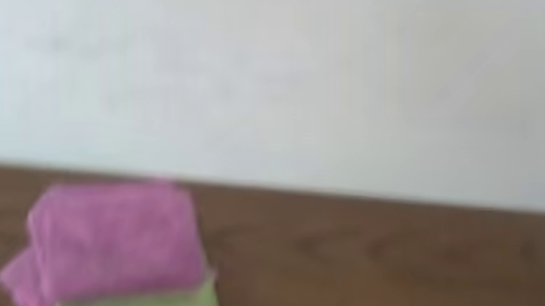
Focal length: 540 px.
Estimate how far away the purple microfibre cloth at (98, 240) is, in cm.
48.4
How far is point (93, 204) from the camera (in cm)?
51.1
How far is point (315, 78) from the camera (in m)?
0.68
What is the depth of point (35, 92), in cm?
63.3
